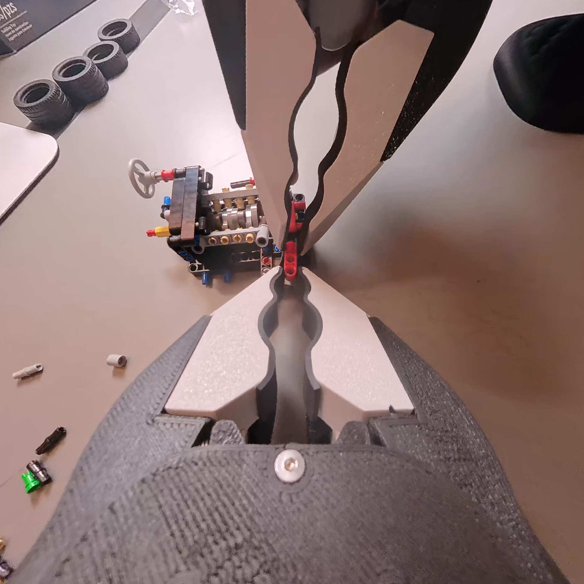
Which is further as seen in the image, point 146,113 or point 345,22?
point 146,113

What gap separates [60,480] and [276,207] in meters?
0.20

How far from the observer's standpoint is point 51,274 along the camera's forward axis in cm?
19.8

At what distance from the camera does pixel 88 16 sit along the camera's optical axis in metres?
0.34

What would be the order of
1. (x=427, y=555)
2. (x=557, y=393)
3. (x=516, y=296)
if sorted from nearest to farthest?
(x=427, y=555), (x=557, y=393), (x=516, y=296)

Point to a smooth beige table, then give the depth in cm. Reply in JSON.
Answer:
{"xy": [479, 286], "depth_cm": 16.7}

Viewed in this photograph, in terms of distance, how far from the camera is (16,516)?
0.461 feet

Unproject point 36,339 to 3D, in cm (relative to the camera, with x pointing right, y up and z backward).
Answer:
(-18.2, -3.4, -17.8)

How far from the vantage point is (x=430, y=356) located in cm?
15.4

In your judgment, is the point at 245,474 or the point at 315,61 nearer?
the point at 245,474

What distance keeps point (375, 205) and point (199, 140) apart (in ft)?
0.58

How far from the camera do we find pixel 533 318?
15.6cm

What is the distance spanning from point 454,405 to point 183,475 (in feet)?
0.22

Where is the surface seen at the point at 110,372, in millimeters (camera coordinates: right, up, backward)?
(-120, -53, -166)

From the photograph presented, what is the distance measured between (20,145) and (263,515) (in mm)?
384

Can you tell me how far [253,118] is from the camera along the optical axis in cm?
10.3

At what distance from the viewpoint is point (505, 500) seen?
49 mm

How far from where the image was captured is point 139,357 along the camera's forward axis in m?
0.17
